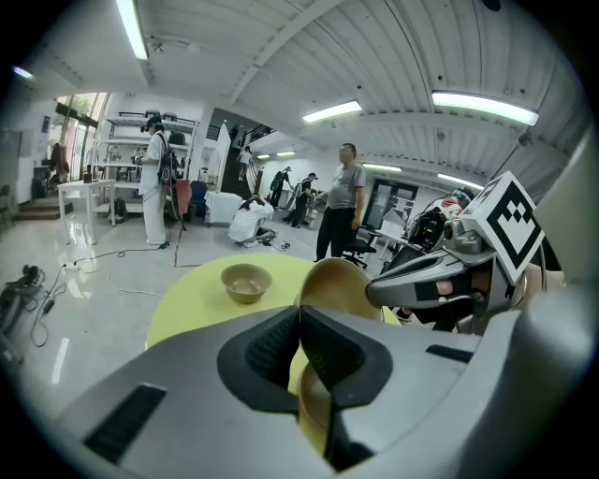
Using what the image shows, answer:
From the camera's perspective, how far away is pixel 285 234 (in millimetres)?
3454

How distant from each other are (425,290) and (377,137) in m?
4.367

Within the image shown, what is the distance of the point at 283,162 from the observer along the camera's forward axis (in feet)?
18.459

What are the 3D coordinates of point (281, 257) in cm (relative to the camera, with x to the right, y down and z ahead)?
(-6.8, 8.1, 56.5)

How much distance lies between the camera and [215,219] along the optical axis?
8.245 feet

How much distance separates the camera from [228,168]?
16.178 ft

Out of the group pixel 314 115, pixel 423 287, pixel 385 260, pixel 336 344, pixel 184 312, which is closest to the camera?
pixel 336 344

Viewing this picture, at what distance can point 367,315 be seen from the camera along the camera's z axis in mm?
147

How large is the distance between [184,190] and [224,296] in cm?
247.1

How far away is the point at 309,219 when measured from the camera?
4889mm

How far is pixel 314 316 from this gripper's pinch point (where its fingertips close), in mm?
20

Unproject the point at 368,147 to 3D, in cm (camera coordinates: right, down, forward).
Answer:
(216.3, -279.4, 369.1)

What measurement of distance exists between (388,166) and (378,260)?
9.498 feet

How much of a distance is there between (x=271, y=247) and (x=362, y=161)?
4.390 m

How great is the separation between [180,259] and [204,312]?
5.655 ft

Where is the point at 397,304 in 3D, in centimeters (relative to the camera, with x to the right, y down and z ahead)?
(9.9, 6.7, 11.8)

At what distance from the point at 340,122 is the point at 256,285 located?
3812 millimetres

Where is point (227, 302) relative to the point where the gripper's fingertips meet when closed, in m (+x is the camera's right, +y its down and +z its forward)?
(-0.164, 0.091, 0.172)

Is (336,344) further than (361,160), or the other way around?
(361,160)

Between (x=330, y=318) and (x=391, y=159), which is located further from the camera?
(x=391, y=159)

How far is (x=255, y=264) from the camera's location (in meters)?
0.464

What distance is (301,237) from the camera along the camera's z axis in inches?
141.43

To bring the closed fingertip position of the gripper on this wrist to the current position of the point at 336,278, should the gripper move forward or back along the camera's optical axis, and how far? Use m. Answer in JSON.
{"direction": "forward", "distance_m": 0.043}

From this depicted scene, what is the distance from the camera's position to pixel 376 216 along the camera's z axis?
5.580m

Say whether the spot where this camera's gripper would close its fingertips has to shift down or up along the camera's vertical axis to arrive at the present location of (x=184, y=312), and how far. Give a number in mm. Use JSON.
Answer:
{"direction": "down", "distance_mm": 94}

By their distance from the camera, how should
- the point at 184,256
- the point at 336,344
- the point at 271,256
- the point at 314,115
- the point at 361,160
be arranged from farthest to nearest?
the point at 361,160 → the point at 314,115 → the point at 184,256 → the point at 271,256 → the point at 336,344

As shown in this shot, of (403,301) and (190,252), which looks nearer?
(403,301)
